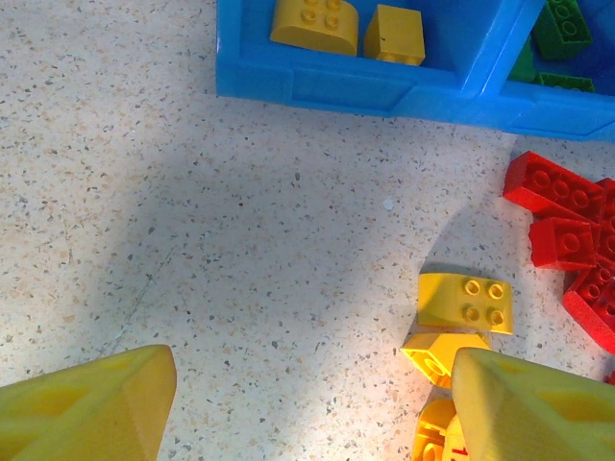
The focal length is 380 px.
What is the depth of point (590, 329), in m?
0.25
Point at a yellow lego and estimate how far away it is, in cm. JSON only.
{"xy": [312, 24], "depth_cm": 25.0}
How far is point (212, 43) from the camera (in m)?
0.26
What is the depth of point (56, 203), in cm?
21.0
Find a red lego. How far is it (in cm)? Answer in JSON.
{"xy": [562, 242], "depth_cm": 24.5}
